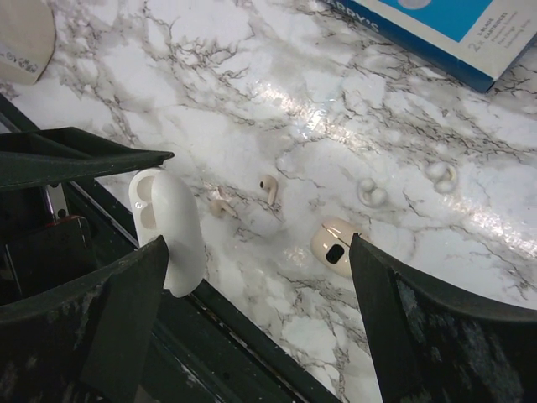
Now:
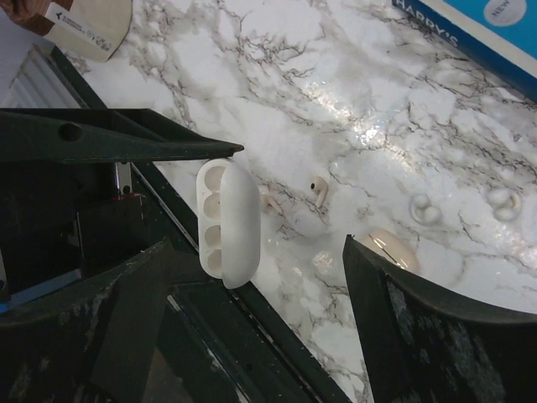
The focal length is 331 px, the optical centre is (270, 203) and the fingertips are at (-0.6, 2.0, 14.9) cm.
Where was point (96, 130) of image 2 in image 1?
[10, 155]
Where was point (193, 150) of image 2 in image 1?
[119, 163]
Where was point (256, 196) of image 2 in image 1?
[192, 201]
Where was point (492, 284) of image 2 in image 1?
[443, 254]
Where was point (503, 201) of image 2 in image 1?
[441, 174]
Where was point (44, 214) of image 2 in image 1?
out of view
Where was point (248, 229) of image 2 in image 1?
[187, 235]
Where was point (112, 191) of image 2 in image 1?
[45, 217]
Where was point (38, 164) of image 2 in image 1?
out of view
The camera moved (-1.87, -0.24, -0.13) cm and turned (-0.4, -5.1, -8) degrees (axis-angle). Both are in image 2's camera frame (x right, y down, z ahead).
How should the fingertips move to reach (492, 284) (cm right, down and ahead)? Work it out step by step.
Same point in image 1: (443, 254)
Lens distortion: small, but there's too little parallax to triangulate reliably
Depth ≈ 27.6 cm
Right of the camera ≈ 18.8 cm
Down from the camera ≈ 6.9 cm
From the fingertips = (right, down, depth) − fingertips = (18.8, 6.9, 27.6) − (-0.6, 2.0, 14.9) = (19.4, 4.9, 12.7) cm
Would the fingertips close on that exact spot? no
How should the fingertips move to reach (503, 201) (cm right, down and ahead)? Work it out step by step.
Same point in image 1: (441, 174)
Lens distortion: small, but there's too little parallax to triangulate reliably
Depth ≈ 26.7 cm
Right of the camera ≈ 19.1 cm
Down from the camera ≈ -0.2 cm
From the fingertips = (right, down, depth) − fingertips = (19.1, -0.2, 26.7) − (-0.6, 2.0, 14.9) = (19.7, -2.2, 11.8) cm
Would the fingertips close on that exact spot? no
